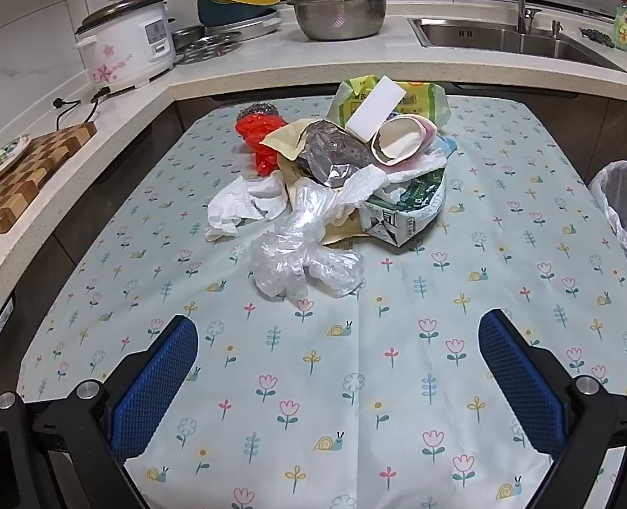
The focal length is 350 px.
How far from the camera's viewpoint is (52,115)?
2.518ft

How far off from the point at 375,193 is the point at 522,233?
16.8cm

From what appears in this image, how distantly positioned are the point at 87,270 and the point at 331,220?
33.3 centimetres

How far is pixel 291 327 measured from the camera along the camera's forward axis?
0.980ft

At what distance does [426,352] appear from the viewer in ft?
0.852

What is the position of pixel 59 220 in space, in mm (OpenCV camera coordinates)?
(-388, -38, 422)

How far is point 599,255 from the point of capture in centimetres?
27.8

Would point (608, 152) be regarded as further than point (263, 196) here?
Yes

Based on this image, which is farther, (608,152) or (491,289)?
(608,152)

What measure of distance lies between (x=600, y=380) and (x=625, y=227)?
42.4cm

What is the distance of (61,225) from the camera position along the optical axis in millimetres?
436

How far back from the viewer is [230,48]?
0.840m

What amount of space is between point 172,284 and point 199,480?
20.9 centimetres

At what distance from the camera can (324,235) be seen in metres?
0.343

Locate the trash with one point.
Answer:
(334, 180)

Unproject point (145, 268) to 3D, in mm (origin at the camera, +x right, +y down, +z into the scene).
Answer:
(-201, 21, 379)

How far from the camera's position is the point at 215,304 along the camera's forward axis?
0.329 metres

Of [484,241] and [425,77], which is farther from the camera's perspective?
[425,77]
